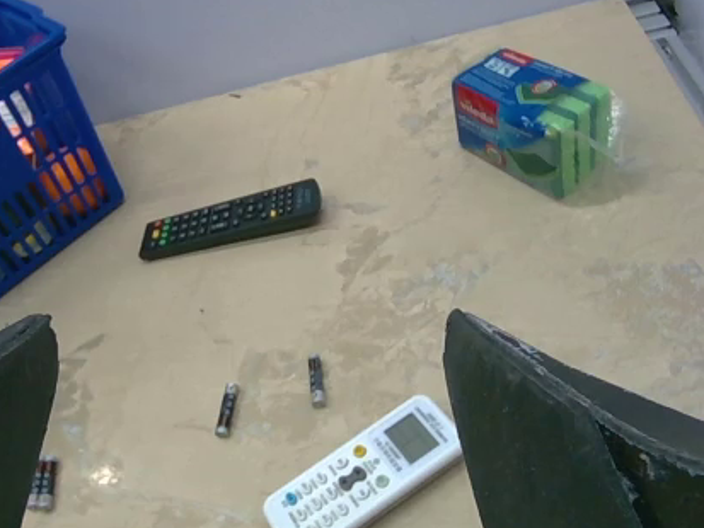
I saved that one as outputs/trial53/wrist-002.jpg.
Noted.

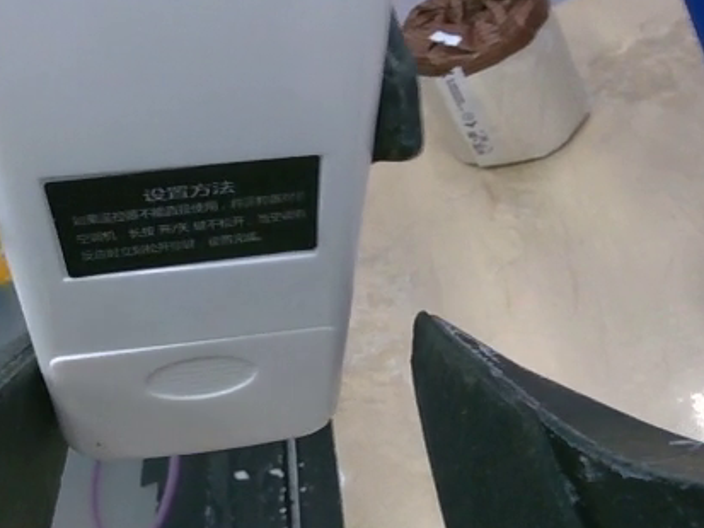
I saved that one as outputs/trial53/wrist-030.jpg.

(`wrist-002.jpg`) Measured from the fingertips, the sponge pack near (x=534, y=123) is 0.436 meters away.
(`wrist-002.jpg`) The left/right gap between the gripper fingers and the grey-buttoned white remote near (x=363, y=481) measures 0.069 meters to the right.
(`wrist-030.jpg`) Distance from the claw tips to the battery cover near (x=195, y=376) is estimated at 0.036 meters.
